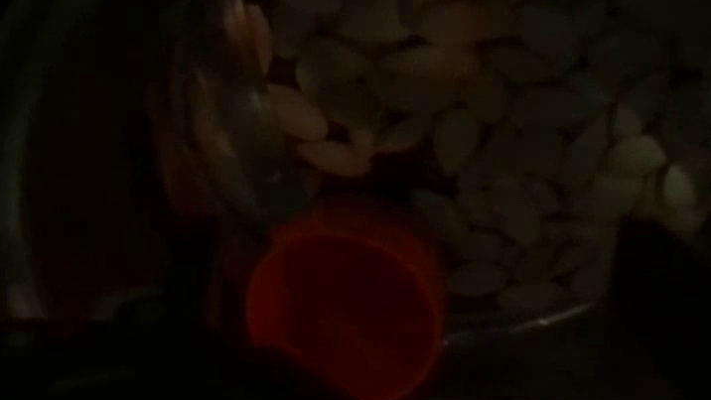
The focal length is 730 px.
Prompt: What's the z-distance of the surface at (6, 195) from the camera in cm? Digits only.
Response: 12.8

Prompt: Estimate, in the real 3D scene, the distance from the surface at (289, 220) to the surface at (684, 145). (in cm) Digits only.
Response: 10.3

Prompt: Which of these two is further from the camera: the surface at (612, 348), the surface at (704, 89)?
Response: surface at (612, 348)

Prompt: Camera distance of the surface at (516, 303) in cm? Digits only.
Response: 23.1

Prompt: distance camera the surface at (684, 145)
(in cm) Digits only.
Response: 19.5

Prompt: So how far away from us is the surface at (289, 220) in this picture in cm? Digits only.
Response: 20.0

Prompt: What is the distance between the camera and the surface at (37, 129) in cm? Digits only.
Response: 12.4

